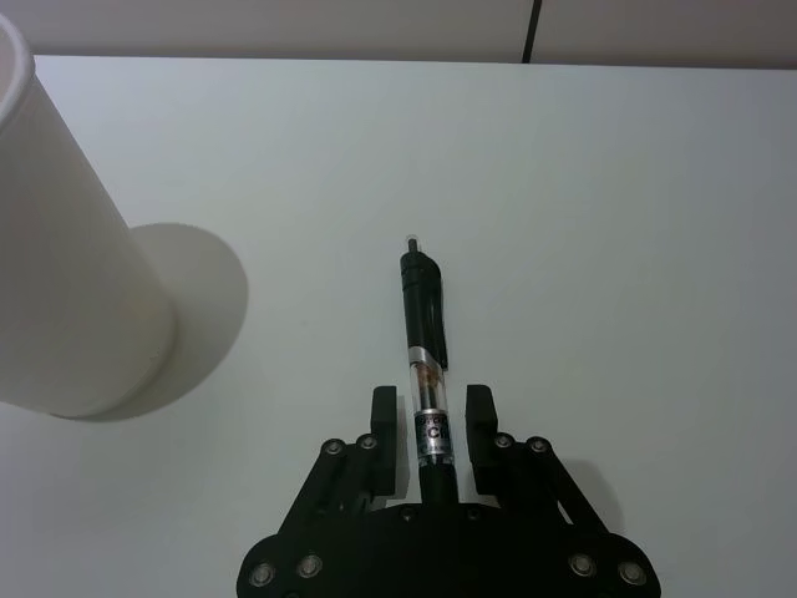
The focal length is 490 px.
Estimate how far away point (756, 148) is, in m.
0.25
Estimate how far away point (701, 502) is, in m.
0.17
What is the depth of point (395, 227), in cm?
22.7
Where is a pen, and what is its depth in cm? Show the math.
Pixel: (424, 338)
Opposite edges: (411, 371), (445, 369)
Apparent span = sqrt((445 - 411)^2 + (371 - 369)^2) = 34 px
Actual span ≈ 1.3 cm
Distance = focal length * actual span / apparent span = 490 * 1.3 / 34 = 18.7 cm
